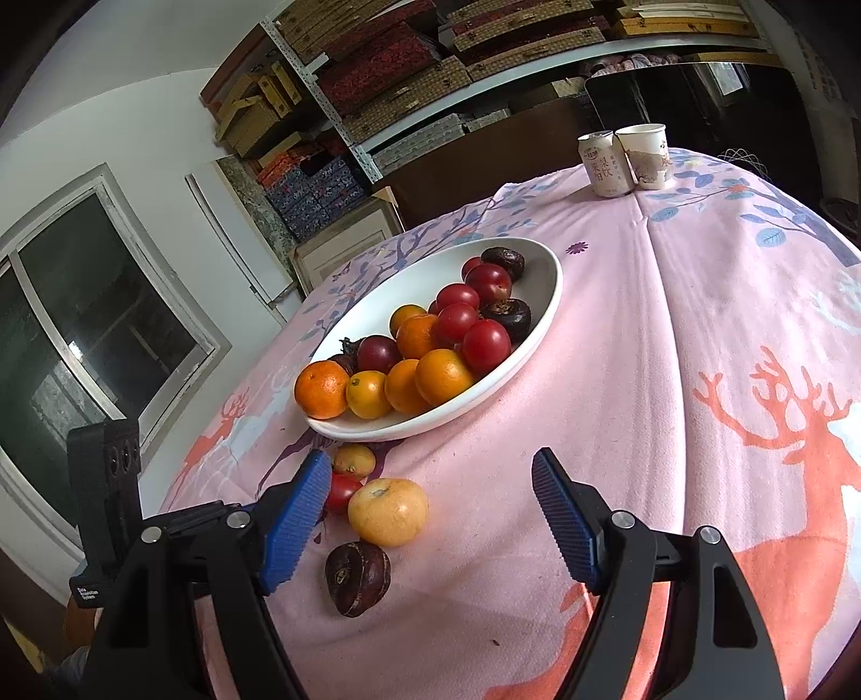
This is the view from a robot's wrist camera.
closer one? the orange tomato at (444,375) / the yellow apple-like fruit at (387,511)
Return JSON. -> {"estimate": "yellow apple-like fruit"}
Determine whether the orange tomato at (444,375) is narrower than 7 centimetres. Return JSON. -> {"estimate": true}
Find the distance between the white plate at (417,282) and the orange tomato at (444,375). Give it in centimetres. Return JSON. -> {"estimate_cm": 21.8}
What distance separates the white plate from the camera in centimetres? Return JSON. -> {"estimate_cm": 38.1}
